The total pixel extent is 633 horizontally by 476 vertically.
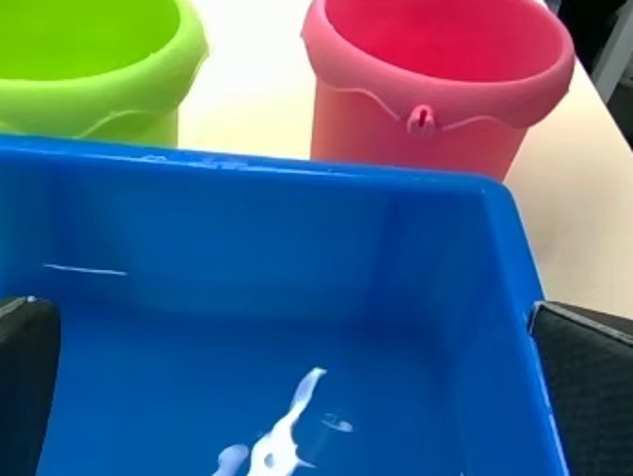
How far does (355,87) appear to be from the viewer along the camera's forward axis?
0.967ft

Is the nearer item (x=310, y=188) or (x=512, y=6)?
(x=310, y=188)

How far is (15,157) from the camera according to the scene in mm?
243

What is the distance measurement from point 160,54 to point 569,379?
230 millimetres

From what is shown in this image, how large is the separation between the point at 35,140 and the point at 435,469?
0.585 ft

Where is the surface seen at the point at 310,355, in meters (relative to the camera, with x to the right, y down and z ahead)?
(-0.002, 0.044, 0.271)

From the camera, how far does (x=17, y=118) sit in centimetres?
25.8

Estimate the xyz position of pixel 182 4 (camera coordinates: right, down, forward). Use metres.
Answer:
(-0.058, -0.100, 0.313)

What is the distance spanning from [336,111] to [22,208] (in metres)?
0.136

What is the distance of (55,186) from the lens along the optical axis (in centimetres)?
24.9

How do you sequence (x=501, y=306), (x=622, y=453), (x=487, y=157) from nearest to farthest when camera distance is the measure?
1. (x=622, y=453)
2. (x=501, y=306)
3. (x=487, y=157)

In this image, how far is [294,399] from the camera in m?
0.255

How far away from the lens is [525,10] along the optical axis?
0.355 meters

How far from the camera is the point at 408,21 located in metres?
0.371

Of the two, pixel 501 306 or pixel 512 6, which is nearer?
pixel 501 306

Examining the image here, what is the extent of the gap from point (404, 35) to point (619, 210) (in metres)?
0.147

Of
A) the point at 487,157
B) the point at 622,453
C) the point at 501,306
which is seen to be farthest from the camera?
the point at 487,157

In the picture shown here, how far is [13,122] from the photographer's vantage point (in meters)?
0.259

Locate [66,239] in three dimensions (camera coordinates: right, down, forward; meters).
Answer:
(-0.093, 0.001, 0.262)

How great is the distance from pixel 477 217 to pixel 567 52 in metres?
0.108

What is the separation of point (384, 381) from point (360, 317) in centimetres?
2.8

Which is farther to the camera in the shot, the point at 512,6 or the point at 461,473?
the point at 512,6

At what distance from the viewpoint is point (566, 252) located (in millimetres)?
351
